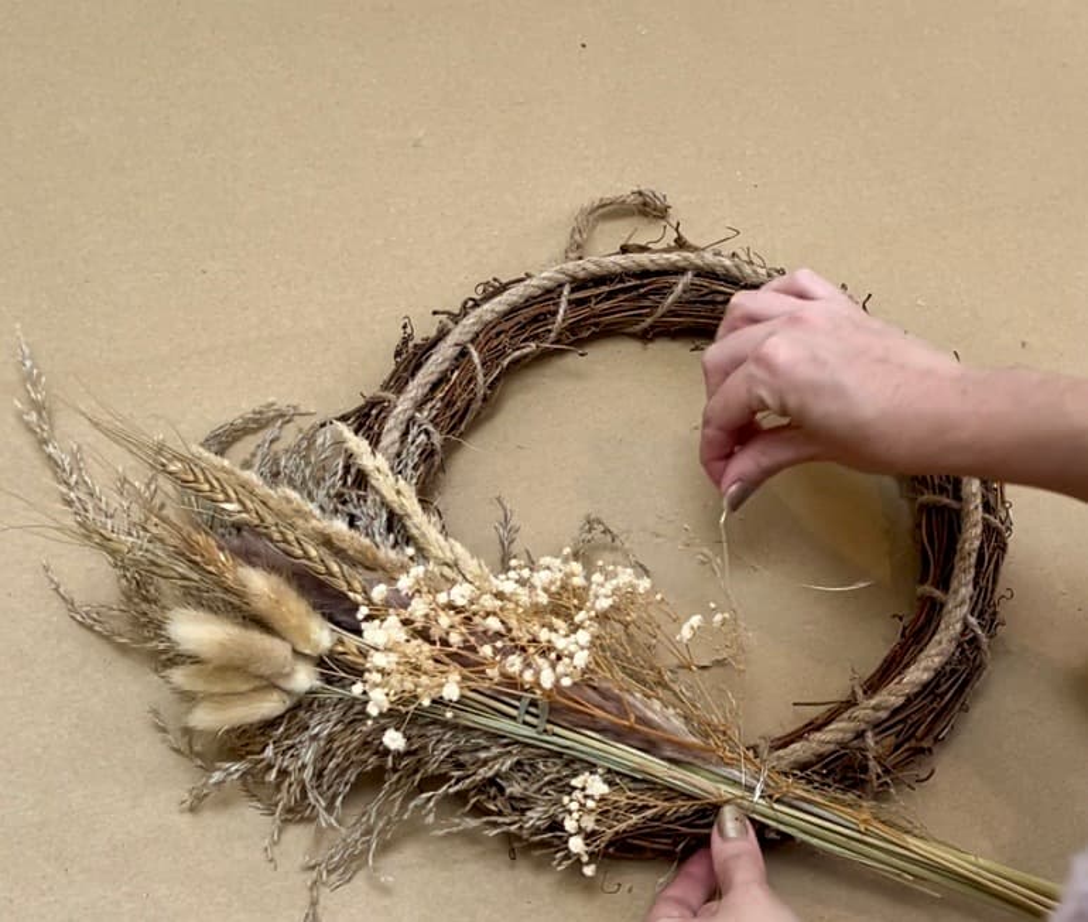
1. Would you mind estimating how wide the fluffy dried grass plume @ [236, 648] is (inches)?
About 0.7 in.
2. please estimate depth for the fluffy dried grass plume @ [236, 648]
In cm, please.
Estimated at 75.0 cm.
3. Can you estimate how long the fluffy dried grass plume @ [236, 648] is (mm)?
Approximately 65 mm.
